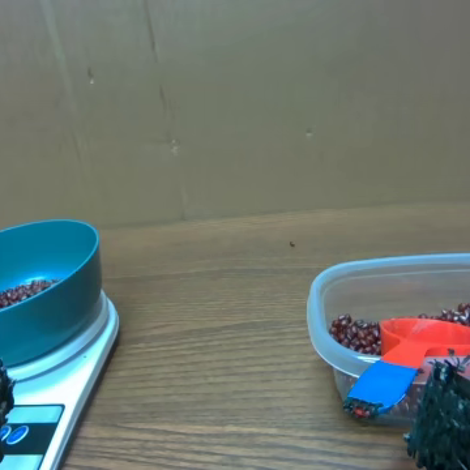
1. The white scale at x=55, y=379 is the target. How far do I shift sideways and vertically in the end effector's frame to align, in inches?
Left 5.3 inches, then down 7.0 inches
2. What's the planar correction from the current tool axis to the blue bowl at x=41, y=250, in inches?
Left 7.4 inches, then down 5.0 inches
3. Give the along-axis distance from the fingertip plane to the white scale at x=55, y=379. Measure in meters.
~0.189 meters
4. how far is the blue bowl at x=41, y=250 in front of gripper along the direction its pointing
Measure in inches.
~12.6 inches
